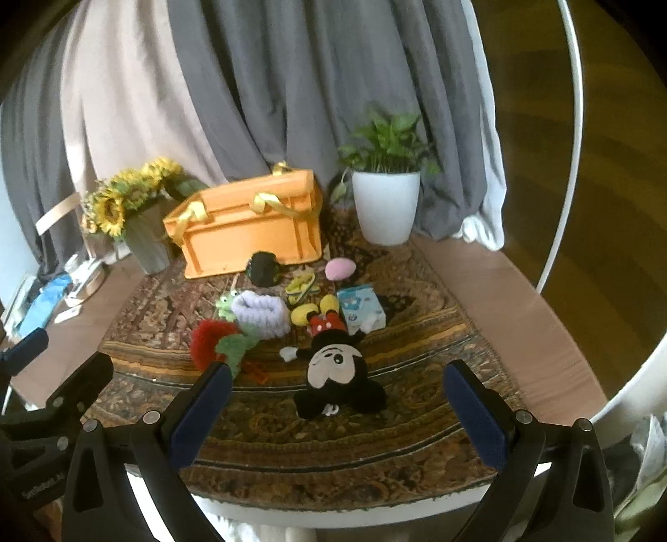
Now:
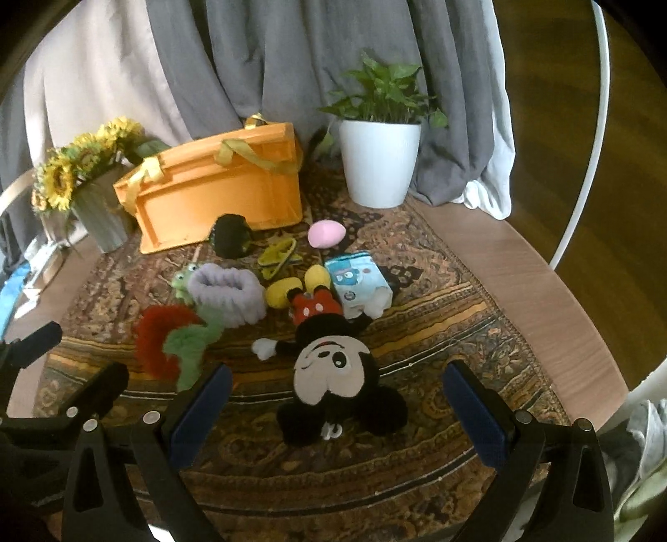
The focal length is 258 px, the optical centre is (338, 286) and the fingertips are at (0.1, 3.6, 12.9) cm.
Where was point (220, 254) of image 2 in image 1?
[255, 283]
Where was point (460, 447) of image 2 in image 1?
[429, 431]
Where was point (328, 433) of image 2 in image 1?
[329, 411]
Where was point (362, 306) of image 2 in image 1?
[360, 324]
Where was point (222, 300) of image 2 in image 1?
[258, 318]
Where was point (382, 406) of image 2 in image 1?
[368, 394]
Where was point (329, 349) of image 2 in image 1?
[332, 352]
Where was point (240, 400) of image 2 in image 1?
[269, 389]
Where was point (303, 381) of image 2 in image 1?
[313, 373]
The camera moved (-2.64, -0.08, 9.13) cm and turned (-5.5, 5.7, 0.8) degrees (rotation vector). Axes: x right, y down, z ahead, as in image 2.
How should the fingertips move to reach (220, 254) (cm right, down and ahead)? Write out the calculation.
In image 1: (255, 283)
Lens distortion: small
Corrected for the turn = (255, 283) rotated by (5.5, -5.7, -0.8) degrees = (225, 259)
Parallax in x = 225 − 220 = 5 px, too small to triangulate
Depth ≈ 32.1 cm
Right of the camera ≈ -15.9 cm
Down from the camera ≈ -4.2 cm
Offset = (right, down, depth) − fingertips = (-15.9, -4.2, 32.1) − (0.1, 3.6, 12.9) = (-16.0, -7.8, 19.2) cm
Between the fingers? no
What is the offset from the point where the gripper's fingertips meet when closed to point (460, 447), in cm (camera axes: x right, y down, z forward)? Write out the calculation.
In image 1: (429, 431)
Lens distortion: too large to triangulate
Depth ≈ 16.8 cm
Right of the camera ≈ 10.4 cm
Down from the camera ≈ 13.6 cm
Offset = (right, down, depth) − fingertips = (10.4, 13.6, 16.8) − (0.1, 3.6, 12.9) = (10.3, 10.0, 3.9) cm
Between the fingers? no
